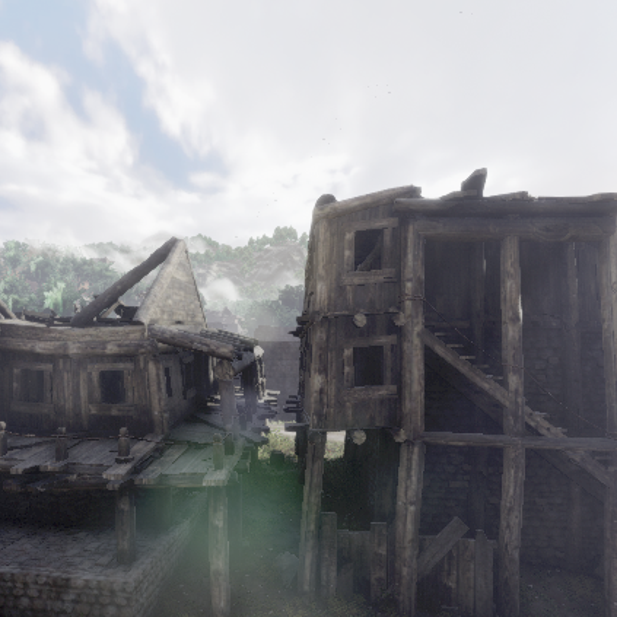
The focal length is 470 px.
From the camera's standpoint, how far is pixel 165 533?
37.2 feet

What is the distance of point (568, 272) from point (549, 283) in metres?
0.54

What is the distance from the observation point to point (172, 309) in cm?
1562

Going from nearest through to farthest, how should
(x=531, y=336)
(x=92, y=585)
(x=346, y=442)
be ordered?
(x=92, y=585)
(x=531, y=336)
(x=346, y=442)

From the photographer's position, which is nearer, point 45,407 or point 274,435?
point 45,407

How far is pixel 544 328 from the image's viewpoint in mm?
13898

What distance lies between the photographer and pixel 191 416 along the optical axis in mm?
14878

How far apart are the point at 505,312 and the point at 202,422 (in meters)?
9.22

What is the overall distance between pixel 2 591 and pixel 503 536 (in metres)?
11.4

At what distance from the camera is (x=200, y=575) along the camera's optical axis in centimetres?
1121

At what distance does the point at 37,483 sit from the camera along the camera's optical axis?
366 inches

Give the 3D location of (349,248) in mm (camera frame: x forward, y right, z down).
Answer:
(11849, 930, -1378)

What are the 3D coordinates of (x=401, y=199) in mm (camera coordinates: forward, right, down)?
(11714, 2112, -2475)

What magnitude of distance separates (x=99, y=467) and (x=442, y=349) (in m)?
8.48

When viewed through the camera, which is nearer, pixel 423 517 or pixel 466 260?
pixel 423 517

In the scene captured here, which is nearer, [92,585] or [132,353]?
[92,585]

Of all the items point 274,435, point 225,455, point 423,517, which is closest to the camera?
point 225,455

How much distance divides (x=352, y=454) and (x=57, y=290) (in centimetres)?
4343

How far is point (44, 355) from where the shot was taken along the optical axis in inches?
485

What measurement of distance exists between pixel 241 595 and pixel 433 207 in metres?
10.4

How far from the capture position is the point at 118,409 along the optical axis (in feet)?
39.7

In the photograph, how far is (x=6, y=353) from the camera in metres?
12.4

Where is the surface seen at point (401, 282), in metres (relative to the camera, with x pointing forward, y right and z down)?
(11.77, 2.18, -0.55)
